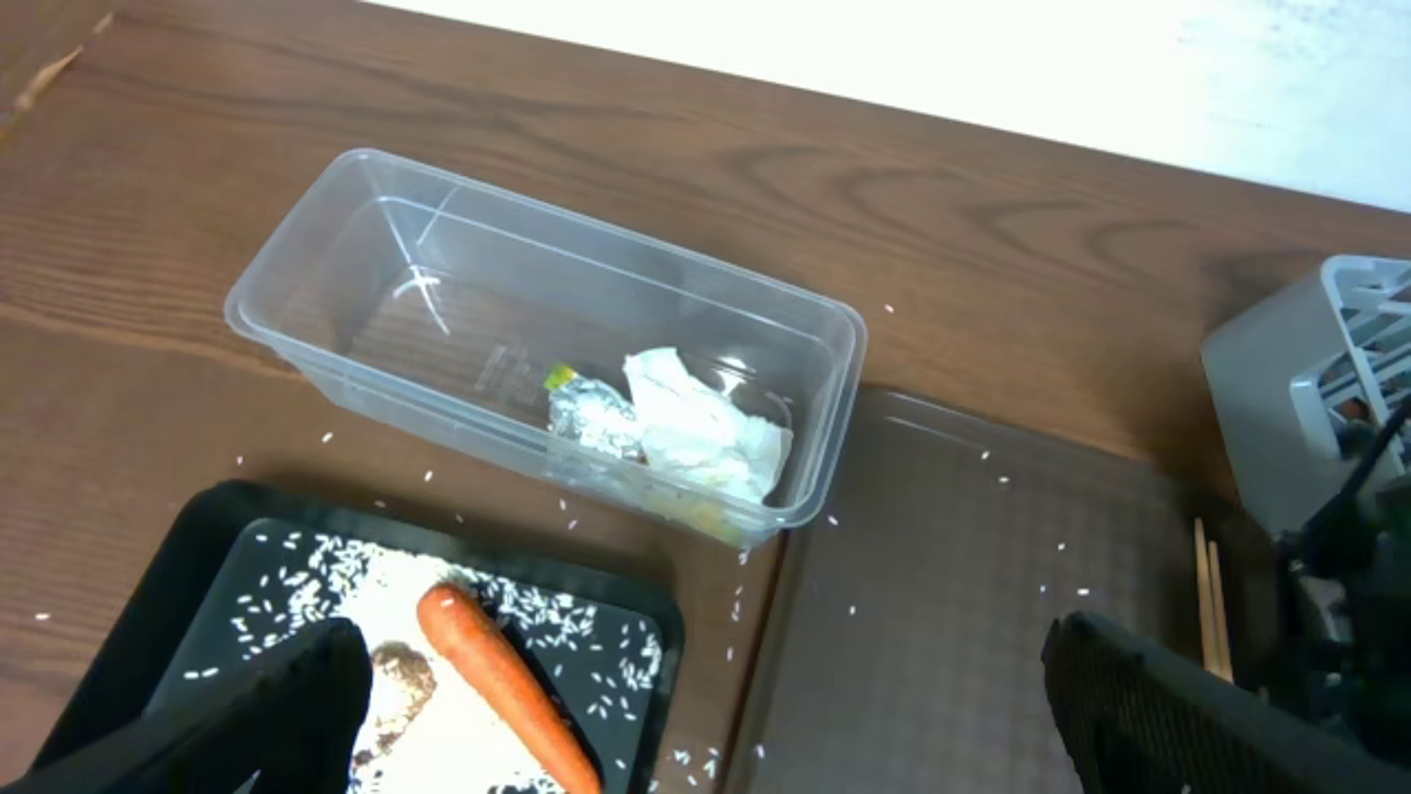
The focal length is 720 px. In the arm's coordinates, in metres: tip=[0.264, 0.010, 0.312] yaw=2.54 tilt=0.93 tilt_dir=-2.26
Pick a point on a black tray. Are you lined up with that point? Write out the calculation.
Black tray: pixel (173, 631)
Spot straight below the gripper: (639, 734)
Gap right in the image ≈ -0.246 m
Gap up in the image ≈ 0.044 m
Image right, in the arm's axes = (cos(yaw), sin(yaw)) = (cos(2.54), sin(2.54)) = (-0.824, 0.566)
Image up, in the arm's axes = (-sin(yaw), cos(yaw)) = (-0.566, -0.824)
Move = gap right × image right + gap up × image up = -0.246 × (-0.824, 0.566) + 0.044 × (-0.566, -0.824) = (0.178, -0.175) m
Target = tip + move = (0.264, 0.010) + (0.178, -0.175) = (0.442, -0.165) m
Distance to move = √(0.178² + (-0.175)²) = 0.250 m
Lined up (within 0.02 m)? 0.250 ≥ 0.02, so no
